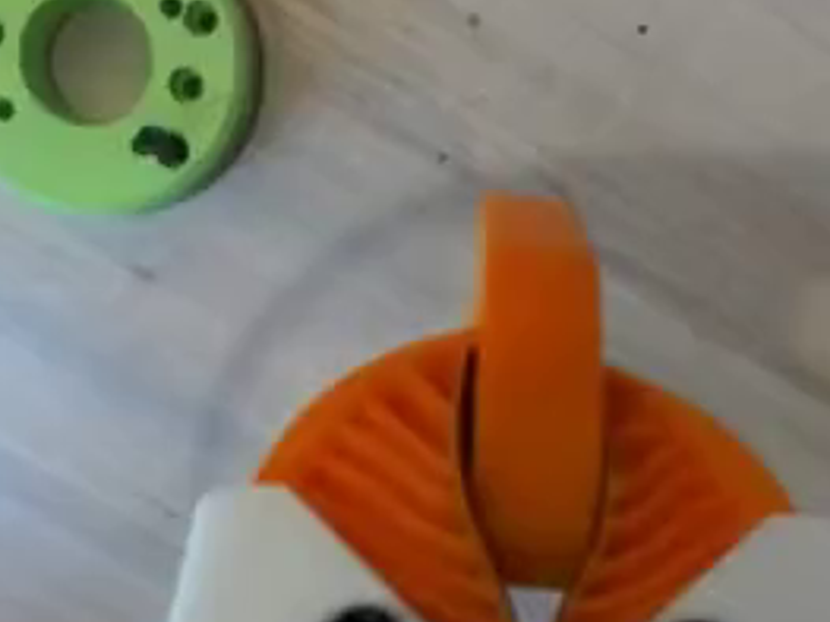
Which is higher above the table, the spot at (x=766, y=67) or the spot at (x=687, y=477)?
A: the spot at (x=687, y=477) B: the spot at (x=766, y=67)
A
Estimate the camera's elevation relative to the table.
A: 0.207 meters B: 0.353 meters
B
